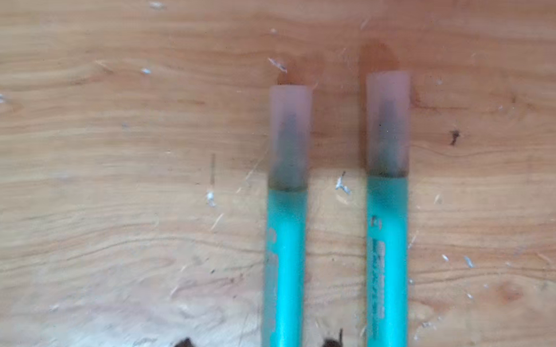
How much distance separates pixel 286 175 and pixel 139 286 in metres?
0.073

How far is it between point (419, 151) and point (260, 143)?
0.062 metres

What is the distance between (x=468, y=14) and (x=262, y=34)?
0.079m

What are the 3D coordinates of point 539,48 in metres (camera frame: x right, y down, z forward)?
(0.100, -0.046, 0.151)

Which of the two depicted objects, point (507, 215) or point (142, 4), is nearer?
point (142, 4)

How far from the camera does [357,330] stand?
163 mm

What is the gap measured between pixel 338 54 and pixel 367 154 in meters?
0.038

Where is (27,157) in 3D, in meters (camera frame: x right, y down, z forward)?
(-0.098, -0.006, 0.145)

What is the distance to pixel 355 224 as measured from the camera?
157 mm

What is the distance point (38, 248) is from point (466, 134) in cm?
17.4

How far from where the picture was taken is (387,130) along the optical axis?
14.0 centimetres

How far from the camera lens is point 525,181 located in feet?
0.519

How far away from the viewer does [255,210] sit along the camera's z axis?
0.504 feet

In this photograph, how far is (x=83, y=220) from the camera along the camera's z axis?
0.490ft

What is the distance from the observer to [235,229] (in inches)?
6.07

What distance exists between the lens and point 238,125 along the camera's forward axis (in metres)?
0.148

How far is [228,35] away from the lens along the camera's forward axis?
5.63 inches

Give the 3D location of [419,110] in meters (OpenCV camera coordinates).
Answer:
(0.054, -0.023, 0.152)

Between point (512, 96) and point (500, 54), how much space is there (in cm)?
1.6
